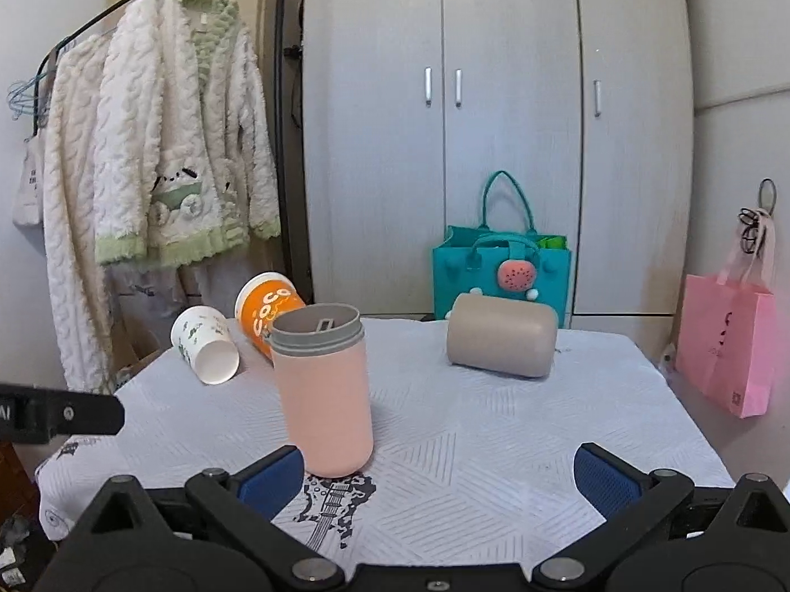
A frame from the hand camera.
What is the length of the pink cup seen at x=317, y=343 at its widest or tallest, whichever is longer?
Options: 11.9 centimetres | 24.1 centimetres
Answer:
11.9 centimetres
Looking at the pink cup seen at x=317, y=343, how wide is it?
Options: 5.9 centimetres | 11.4 centimetres
Answer:
5.9 centimetres
Checking: how far is the white printed cup seen at x=201, y=333 from my camera right now?
Options: 6.7 centimetres | 12.1 centimetres | 21.8 centimetres | 39.2 centimetres
Answer:
39.2 centimetres
Given the pink cup seen at x=317, y=343 and the pink bag, return the one farther from the camera.
Options: the pink cup | the pink bag
Answer:
the pink bag
